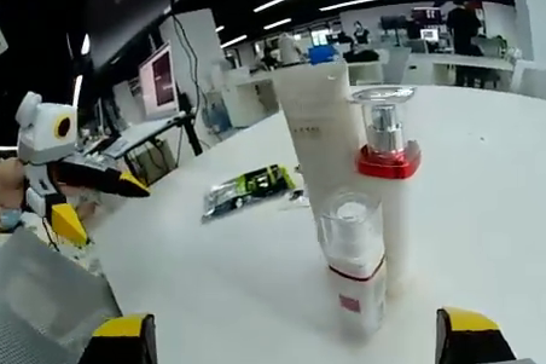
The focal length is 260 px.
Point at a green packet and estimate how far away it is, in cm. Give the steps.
Position in the image: (269, 182)
Endpoints: (204, 205), (289, 175)
Size in pixels = sqrt((289 - 204)^2 + (205 - 175)^2) = 90 px
Actual size ≈ 16.3 cm
Depth = focal length * actual size / size in pixels = 260 * 16.3 / 90 = 47.1 cm
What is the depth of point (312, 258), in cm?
27.3
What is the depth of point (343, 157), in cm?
17.3
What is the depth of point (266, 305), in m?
0.233
